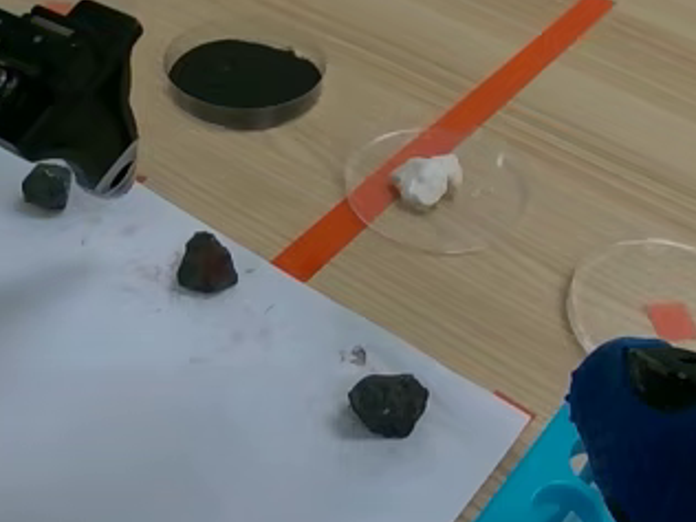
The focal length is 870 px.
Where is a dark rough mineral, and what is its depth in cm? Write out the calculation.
Pixel: (390, 401)
Edge pixels: (351, 406), (426, 406)
Apparent size = 426 - 351 = 75 px
Real size: about 2.9 cm
Depth = focal length * real size / apparent size = 870 * 2.9 / 75 = 33.6 cm
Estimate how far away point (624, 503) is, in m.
0.104
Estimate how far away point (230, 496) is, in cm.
31.6
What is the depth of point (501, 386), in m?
0.353
